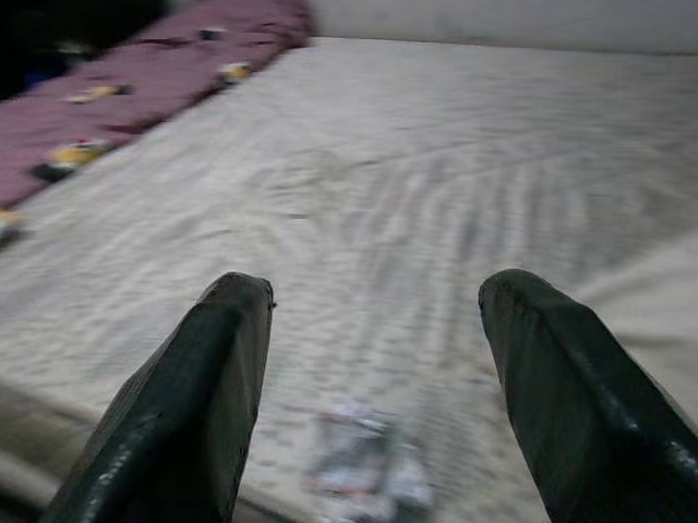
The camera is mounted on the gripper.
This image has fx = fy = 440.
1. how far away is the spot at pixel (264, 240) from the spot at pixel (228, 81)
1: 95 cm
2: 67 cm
2
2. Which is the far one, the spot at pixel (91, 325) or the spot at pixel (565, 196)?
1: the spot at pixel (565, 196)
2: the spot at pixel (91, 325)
1
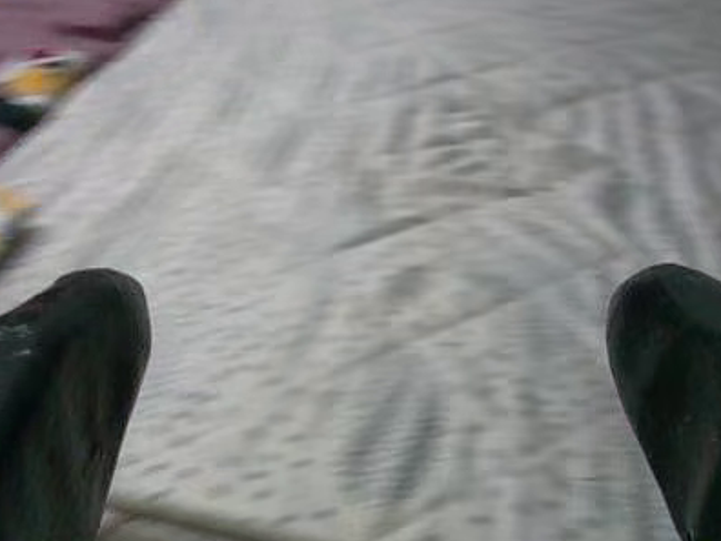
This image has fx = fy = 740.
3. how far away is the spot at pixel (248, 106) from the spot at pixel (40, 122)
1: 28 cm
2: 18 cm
2
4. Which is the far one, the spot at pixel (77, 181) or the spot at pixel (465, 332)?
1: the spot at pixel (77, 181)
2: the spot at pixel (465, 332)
1
